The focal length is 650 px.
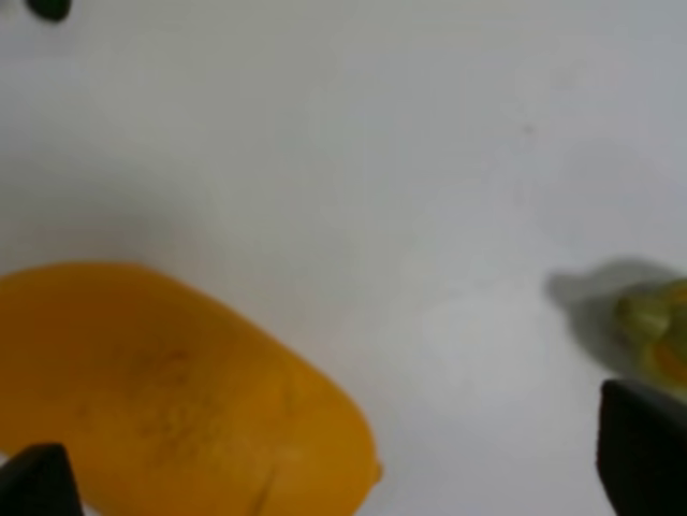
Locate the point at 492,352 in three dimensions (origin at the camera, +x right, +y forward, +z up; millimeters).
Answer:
(55, 241, -36)

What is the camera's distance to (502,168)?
23.5 cm

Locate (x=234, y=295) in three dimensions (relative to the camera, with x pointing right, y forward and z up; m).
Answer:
(-0.033, 0.202, -0.013)

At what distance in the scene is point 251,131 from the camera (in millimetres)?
199

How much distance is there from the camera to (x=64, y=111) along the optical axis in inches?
7.15

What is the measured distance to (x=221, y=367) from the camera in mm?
152

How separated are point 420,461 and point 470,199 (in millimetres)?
95

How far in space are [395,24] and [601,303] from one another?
135 mm

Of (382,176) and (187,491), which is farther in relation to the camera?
(382,176)

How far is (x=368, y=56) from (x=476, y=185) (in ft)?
0.193

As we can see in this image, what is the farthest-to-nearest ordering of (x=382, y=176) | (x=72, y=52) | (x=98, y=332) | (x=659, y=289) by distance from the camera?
(x=659, y=289) > (x=382, y=176) > (x=72, y=52) > (x=98, y=332)

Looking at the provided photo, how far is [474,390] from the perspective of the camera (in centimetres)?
24.1

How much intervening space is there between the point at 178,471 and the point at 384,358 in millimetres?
95

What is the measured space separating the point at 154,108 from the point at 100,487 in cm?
10.3

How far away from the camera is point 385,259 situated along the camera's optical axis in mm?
220

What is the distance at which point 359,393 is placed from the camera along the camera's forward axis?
22.4 centimetres

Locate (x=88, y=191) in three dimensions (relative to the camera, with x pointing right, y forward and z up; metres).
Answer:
(-0.071, 0.185, 0.018)

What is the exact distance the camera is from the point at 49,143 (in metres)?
0.181

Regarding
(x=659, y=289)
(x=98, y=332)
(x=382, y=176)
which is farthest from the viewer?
(x=659, y=289)

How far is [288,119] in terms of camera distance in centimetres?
20.3

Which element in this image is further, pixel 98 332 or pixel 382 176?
pixel 382 176

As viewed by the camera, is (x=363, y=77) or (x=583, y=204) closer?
(x=363, y=77)

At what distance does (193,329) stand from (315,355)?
69mm
